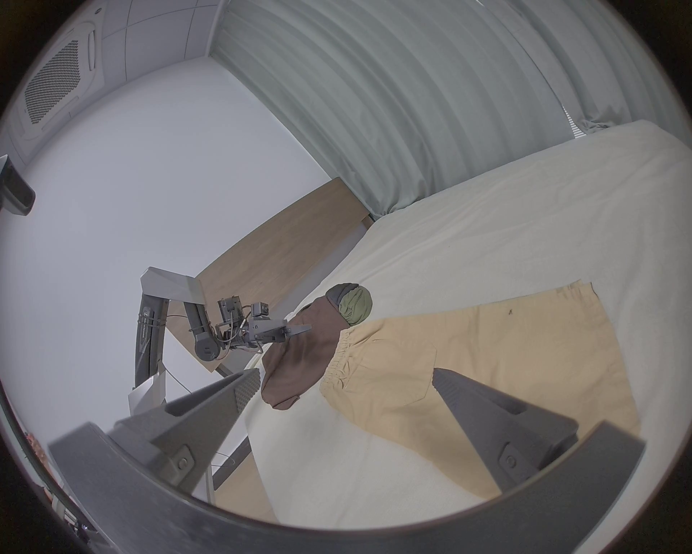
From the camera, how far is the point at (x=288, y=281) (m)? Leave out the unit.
1.039
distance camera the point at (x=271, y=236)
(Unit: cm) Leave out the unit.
103.7
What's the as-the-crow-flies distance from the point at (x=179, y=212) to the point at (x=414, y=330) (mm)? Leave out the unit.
1269
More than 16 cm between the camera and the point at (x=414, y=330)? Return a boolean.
True
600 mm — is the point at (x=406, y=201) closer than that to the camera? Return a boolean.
False
